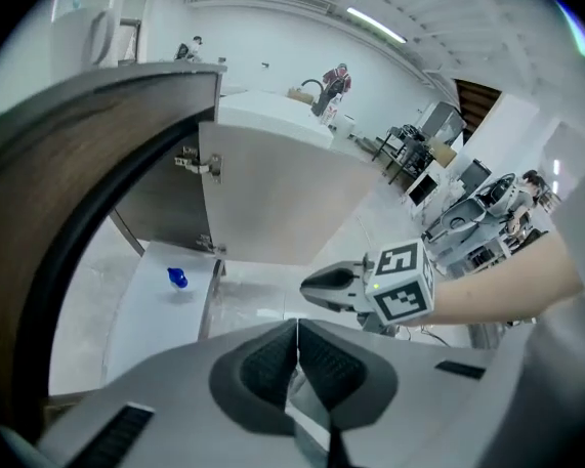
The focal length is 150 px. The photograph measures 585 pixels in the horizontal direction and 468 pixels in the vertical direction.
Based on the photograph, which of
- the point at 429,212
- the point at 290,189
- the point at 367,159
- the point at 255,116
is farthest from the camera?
the point at 367,159

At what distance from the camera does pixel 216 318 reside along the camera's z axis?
59.5 centimetres

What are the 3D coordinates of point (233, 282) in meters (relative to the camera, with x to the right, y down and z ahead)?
(-0.300, 0.241, 0.725)

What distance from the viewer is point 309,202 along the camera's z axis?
14.29 inches

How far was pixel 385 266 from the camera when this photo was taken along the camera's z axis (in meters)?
0.17

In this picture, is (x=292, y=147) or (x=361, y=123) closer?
(x=292, y=147)

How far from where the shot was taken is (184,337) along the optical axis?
0.35m

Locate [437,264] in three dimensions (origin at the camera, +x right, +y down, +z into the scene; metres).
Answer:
(1.826, 0.362, 1.470)

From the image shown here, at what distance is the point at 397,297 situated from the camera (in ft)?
0.45

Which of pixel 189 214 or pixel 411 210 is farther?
pixel 411 210

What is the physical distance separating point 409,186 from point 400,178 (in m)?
0.30

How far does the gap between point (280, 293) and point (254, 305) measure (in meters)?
0.15

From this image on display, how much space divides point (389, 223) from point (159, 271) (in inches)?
77.28

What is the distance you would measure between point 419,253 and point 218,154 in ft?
1.13

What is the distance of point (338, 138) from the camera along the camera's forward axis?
3239 mm

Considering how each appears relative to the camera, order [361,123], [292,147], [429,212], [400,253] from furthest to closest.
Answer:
[361,123], [429,212], [292,147], [400,253]

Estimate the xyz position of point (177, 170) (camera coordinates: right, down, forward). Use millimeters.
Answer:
(-256, -145, 289)

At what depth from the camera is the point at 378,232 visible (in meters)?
1.38

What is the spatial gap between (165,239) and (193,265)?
0.500 feet

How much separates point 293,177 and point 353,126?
439.7cm

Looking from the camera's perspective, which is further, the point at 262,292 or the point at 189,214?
the point at 262,292

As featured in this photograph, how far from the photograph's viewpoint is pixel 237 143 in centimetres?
24.4

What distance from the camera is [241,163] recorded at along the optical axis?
273mm
